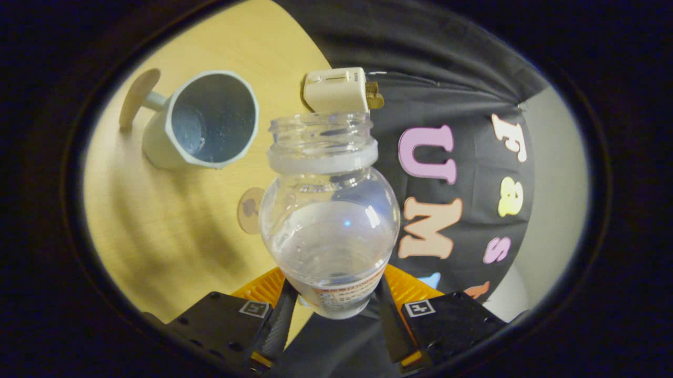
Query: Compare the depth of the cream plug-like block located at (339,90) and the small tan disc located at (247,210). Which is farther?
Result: Probably the cream plug-like block.
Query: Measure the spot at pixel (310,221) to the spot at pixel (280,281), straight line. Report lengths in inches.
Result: 3.0 in
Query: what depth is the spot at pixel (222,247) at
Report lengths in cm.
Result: Close to 17.9 cm.
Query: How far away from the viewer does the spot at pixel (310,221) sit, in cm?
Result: Somewhere near 6.6 cm.
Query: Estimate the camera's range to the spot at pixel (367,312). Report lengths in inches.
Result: Roughly 30.8 in.
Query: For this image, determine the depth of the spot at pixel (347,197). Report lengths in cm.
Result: Its depth is about 6.8 cm.
